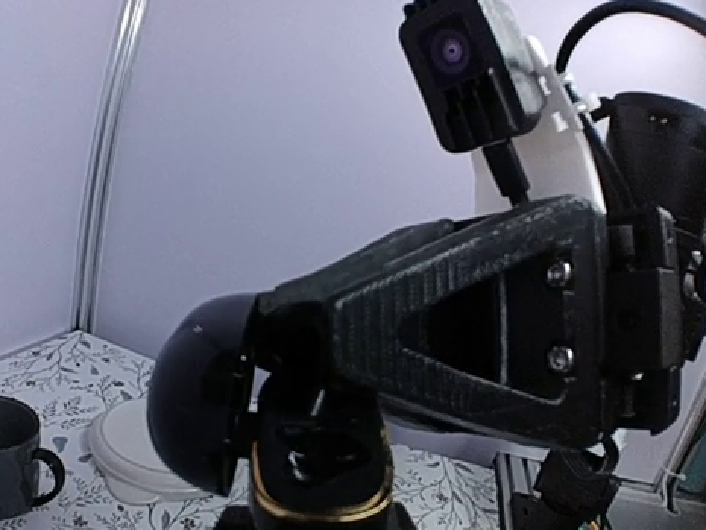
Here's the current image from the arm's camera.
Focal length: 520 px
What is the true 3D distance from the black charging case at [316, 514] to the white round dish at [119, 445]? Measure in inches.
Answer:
approx 20.2 inches
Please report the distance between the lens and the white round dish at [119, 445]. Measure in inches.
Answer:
I'd say 19.3 inches.
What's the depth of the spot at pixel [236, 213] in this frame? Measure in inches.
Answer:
About 29.7 inches.
